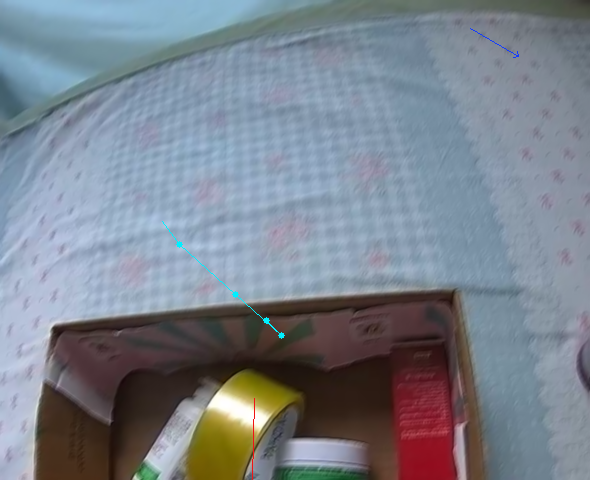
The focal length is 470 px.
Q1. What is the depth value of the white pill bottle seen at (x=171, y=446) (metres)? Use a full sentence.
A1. The estimated depth of the white pill bottle seen at (x=171, y=446) from the camera is 0.320 m.

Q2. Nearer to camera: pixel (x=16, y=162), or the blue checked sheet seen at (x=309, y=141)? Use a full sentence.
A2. Comparing pixel (x=16, y=162) and the blue checked sheet seen at (x=309, y=141), the smaller distance from the camera belongs to the blue checked sheet seen at (x=309, y=141).

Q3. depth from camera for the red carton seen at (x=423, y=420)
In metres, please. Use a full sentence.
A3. The camera sees the red carton seen at (x=423, y=420) at a depth of 0.297 m.

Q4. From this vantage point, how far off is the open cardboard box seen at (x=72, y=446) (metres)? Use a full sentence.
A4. The depth at the open cardboard box seen at (x=72, y=446) is 0.324 m.

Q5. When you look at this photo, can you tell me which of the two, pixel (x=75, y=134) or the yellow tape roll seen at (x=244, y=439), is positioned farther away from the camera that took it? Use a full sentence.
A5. Out of pixel (x=75, y=134) and the yellow tape roll seen at (x=244, y=439), the one further from the camera is pixel (x=75, y=134).

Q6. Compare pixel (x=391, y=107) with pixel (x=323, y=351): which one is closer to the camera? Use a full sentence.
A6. Checking pixel (x=391, y=107) against pixel (x=323, y=351), the one with less depth is pixel (x=323, y=351).

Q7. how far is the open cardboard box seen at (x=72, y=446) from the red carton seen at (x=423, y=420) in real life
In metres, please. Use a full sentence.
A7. A straight line from the red carton seen at (x=423, y=420) to the open cardboard box seen at (x=72, y=446) would be 0.279 m long.

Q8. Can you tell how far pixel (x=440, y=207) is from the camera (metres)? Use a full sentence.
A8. From where the picture was taken, pixel (x=440, y=207) is about 0.427 m away.

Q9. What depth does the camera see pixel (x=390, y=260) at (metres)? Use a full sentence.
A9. As far as I can tell, pixel (x=390, y=260) is 0.410 m from the camera.

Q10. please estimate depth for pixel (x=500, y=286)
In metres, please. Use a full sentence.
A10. The estimated depth of pixel (x=500, y=286) from the camera is 0.374 m.

